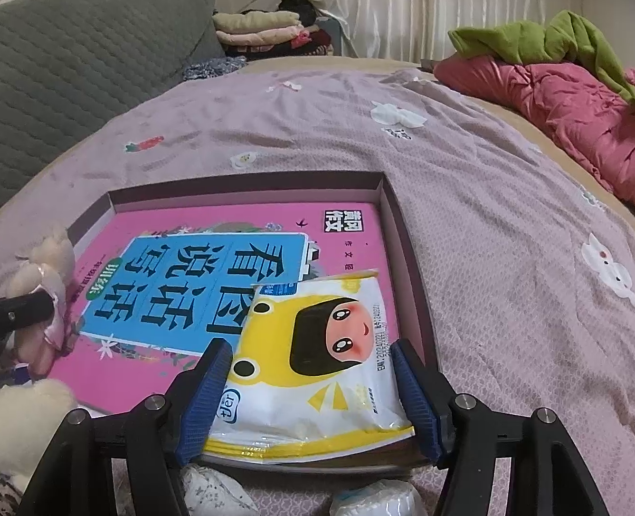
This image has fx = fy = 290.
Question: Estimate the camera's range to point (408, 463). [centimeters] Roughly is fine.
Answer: 8

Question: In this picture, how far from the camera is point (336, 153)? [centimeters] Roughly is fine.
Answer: 32

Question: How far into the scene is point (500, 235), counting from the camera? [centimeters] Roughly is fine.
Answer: 22

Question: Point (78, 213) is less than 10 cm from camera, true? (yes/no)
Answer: No.

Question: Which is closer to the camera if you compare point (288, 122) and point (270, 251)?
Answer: point (270, 251)

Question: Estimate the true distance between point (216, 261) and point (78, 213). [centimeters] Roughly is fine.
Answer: 25

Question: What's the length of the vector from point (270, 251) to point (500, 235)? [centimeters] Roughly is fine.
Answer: 19

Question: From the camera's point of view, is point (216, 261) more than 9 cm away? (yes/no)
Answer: Yes.

